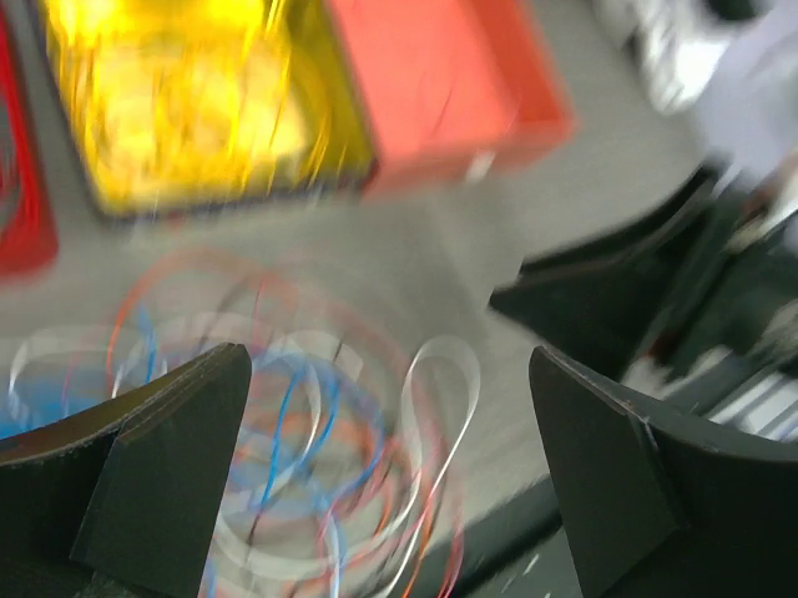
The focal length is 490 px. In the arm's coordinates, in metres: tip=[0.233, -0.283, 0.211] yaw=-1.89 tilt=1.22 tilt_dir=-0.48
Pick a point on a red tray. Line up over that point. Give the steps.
Red tray: pixel (29, 243)
Spot straight below the gripper: (266, 412)
Offset right in the image ≈ -0.135 m
Offset up in the image ≈ 0.076 m
Image right, in the arm's axes = (cos(yaw), sin(yaw)) = (cos(-1.89), sin(-1.89)) = (-0.314, -0.949)
Image up, in the arm's axes = (-sin(yaw), cos(yaw)) = (0.949, -0.314)
Move = offset right × image right + offset up × image up = -0.135 × (-0.314, -0.949) + 0.076 × (0.949, -0.314) = (0.115, 0.104) m
New position = tip + move = (0.233, -0.283) + (0.115, 0.104) = (0.348, -0.179) m
Distance to move = √(0.115² + 0.104²) = 0.155 m
Lined up before moving (within 0.02 m)? 0.155 ≥ 0.02, so no
